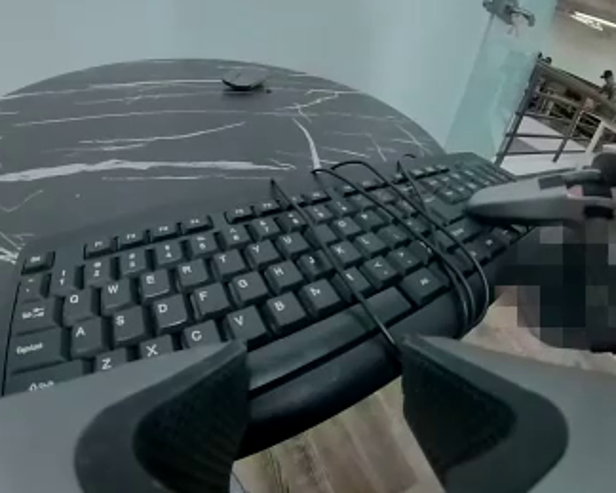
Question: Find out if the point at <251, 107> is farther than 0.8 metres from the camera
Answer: nope

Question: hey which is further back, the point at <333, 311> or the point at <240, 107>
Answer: The point at <240, 107> is further.

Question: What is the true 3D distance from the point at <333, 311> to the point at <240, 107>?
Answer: 0.373 metres

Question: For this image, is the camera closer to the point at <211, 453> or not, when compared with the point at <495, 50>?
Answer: yep

